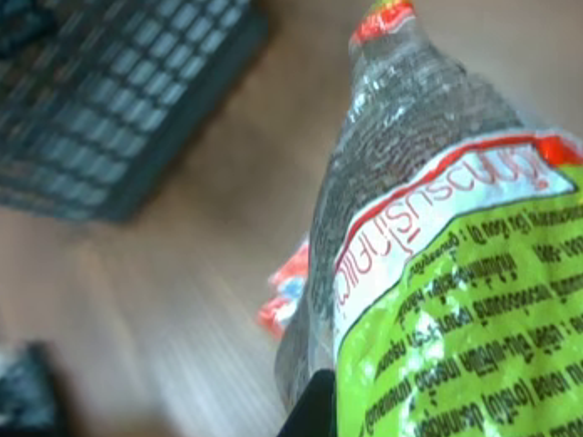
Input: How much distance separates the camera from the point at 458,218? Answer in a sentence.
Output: That's 7.1 cm.
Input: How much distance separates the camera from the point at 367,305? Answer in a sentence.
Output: That's 7.6 cm.
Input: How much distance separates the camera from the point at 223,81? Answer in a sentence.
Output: That's 64.2 cm.
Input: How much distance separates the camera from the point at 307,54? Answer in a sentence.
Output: That's 59.0 cm.
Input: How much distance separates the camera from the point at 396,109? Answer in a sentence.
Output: That's 9.4 cm.
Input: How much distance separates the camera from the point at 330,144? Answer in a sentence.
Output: That's 52.4 cm.
